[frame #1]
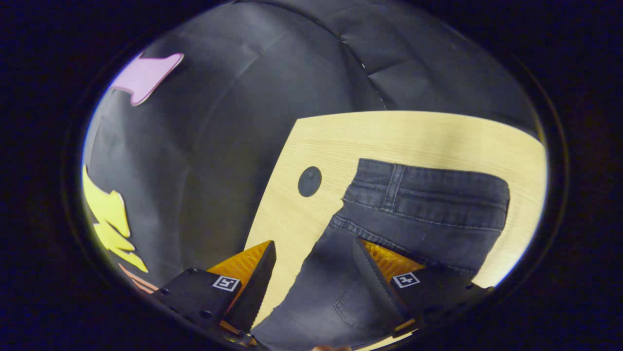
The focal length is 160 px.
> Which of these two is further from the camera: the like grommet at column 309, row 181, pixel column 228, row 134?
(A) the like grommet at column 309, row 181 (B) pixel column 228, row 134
B
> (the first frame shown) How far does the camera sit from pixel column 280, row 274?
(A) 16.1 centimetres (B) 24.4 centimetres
B
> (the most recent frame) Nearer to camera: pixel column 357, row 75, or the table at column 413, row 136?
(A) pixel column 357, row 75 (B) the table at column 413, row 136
B
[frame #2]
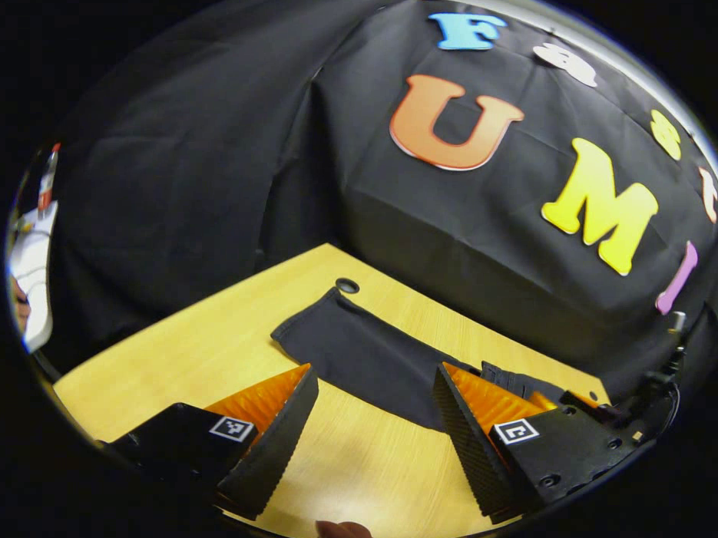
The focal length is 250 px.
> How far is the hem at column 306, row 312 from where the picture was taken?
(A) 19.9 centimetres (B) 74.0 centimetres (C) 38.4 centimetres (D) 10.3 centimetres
C
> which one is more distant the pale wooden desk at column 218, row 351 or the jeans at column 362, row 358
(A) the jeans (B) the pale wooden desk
A
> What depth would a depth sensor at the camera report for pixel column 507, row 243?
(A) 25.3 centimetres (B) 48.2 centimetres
B
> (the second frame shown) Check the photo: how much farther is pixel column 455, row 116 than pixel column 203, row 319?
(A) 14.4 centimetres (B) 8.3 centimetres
A
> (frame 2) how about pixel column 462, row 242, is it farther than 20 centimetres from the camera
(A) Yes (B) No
A
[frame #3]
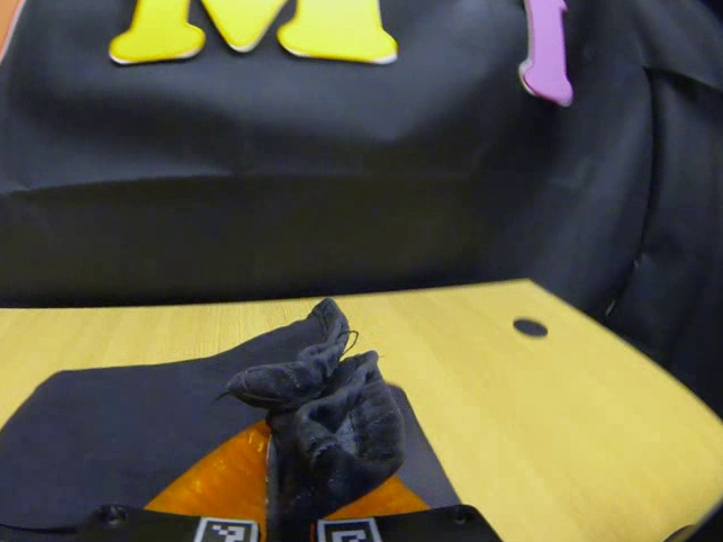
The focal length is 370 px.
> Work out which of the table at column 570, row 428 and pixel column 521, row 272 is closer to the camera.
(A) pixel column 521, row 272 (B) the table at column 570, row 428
B
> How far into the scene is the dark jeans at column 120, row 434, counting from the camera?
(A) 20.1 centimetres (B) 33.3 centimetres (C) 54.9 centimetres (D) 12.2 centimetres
A
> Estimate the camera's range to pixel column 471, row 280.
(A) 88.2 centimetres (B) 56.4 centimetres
B
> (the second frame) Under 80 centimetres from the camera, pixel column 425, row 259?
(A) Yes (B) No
A
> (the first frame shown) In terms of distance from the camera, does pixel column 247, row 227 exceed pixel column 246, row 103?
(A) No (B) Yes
B
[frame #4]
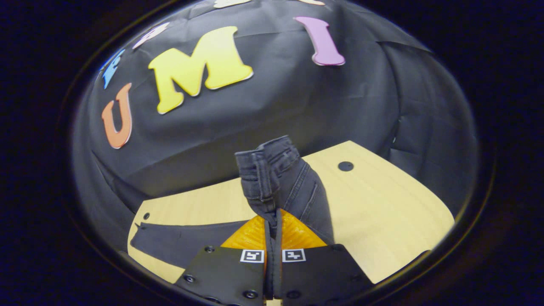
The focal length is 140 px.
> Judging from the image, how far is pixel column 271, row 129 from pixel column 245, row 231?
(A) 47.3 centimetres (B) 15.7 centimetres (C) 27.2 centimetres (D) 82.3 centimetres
A
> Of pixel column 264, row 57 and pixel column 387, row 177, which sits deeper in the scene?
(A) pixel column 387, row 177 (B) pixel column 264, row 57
B
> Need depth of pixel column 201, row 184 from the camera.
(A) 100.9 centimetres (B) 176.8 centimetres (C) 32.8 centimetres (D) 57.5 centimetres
D
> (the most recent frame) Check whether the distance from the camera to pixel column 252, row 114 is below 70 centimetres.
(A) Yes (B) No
A
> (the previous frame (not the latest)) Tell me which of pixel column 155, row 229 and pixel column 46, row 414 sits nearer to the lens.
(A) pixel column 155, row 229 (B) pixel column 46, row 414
B
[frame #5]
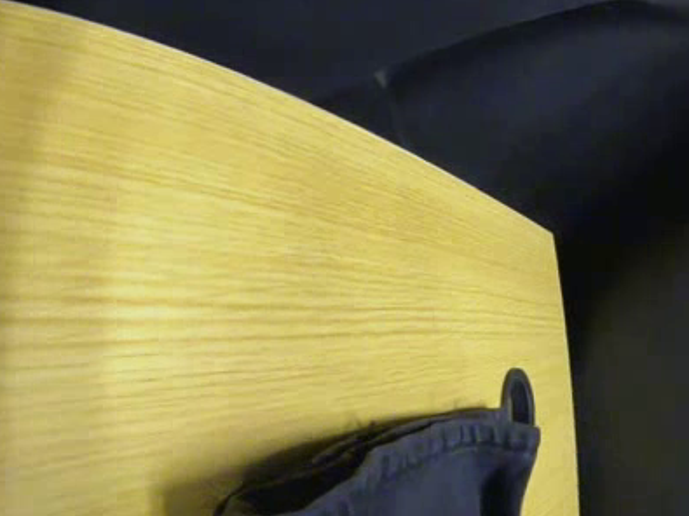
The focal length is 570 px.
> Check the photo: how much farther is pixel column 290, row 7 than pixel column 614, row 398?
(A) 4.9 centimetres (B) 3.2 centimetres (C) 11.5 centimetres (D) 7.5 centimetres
C
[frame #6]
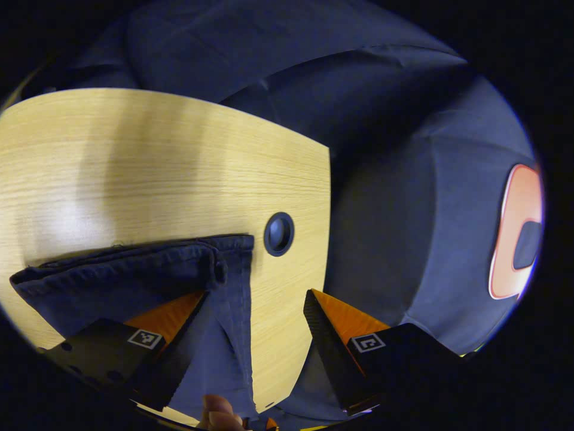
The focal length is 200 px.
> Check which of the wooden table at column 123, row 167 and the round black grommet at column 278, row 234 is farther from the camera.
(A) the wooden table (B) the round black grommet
B
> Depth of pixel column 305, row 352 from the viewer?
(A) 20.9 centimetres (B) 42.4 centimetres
B
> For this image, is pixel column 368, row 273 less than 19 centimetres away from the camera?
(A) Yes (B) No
B
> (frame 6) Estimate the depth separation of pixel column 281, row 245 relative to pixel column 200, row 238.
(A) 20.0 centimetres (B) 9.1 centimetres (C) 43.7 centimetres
B
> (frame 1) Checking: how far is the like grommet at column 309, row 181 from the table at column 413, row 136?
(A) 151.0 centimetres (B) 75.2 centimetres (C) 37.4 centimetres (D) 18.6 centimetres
D
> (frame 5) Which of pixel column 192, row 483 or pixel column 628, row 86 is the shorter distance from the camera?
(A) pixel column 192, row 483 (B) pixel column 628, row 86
A
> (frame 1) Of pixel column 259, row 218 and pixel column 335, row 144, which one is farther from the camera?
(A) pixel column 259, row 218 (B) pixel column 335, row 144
A
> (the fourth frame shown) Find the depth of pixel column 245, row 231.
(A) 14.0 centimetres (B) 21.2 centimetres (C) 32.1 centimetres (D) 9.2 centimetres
D
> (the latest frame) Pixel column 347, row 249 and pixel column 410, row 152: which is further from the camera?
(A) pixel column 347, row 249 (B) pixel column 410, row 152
A
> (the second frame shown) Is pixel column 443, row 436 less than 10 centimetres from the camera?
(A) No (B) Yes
A
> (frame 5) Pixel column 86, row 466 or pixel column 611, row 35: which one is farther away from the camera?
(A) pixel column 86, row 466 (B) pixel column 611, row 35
B
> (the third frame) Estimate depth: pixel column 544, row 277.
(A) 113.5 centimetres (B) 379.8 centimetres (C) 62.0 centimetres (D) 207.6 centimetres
C
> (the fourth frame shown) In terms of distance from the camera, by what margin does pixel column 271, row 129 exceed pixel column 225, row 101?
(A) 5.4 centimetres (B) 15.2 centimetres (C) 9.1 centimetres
C
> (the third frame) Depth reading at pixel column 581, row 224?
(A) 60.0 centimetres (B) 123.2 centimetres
A
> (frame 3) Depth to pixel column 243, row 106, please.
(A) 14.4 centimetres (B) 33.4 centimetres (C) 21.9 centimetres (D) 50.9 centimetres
B
